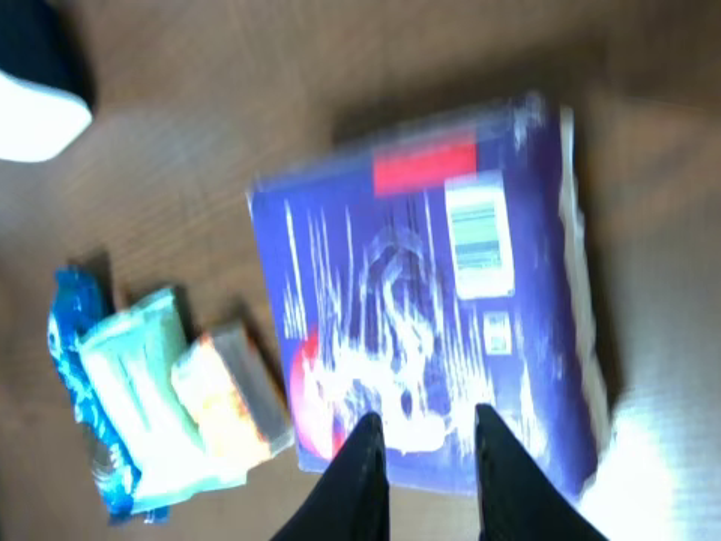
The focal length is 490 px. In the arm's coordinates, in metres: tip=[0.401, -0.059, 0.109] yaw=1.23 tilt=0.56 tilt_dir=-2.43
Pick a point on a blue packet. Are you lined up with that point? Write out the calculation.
Blue packet: at (80, 308)
Going straight down, the gripper lands at: (517, 349)
Error right in the image ≈ -0.319 m
Error up in the image ≈ -0.035 m, after correcting for the viewing angle (in raw pixels, the point is above the landing spot)
Image right, in the arm's axes = (cos(yaw), sin(yaw)) = (cos(1.23), sin(1.23)) = (0.334, 0.942)
Image up, in the arm's axes = (-sin(yaw), cos(yaw)) = (-0.942, 0.334)
Move = error right * image right + error up * image up = -0.319 * (0.334, 0.942) + (-0.035) * (-0.942, 0.334) = (-0.074, -0.312) m
Goal = tip + move = (0.401, -0.059) + (-0.074, -0.312) = (0.327, -0.371) m
Length of the move = sqrt((-0.074)^2 + (-0.312)^2) = 0.321 m
Lined up (within 0.02 m)? 0.321 >= 0.02, so no
